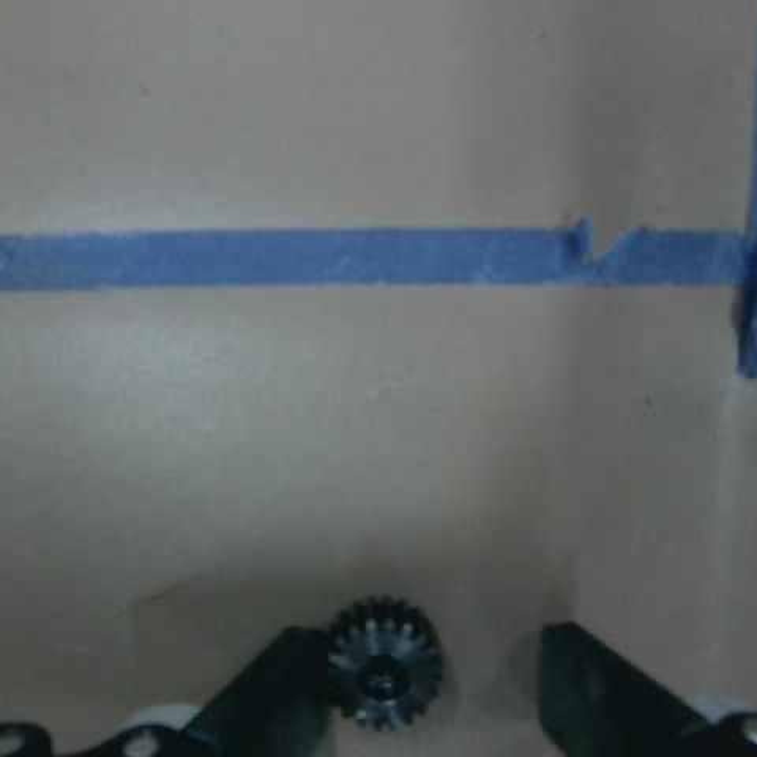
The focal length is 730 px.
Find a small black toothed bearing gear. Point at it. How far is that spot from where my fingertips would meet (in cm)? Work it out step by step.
Where the fingertips would meet: pixel (426, 643), depth ≈ 16.0 cm
Small black toothed bearing gear: pixel (385, 661), depth ≈ 13.7 cm
Forward = object depth − fingertip depth = 13.7 − 16.0 = -2.3 cm
Right of the fingertips ≈ -1.0 cm
Down from the fingertips ≈ -0.5 cm
Distance = √(forward² + right² + down²) = √((-2.3)² + (-1.0)² + (-0.5)²) = 2.6 cm
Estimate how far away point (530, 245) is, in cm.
13.3
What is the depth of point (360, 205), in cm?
13.2
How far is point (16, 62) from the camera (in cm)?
12.7
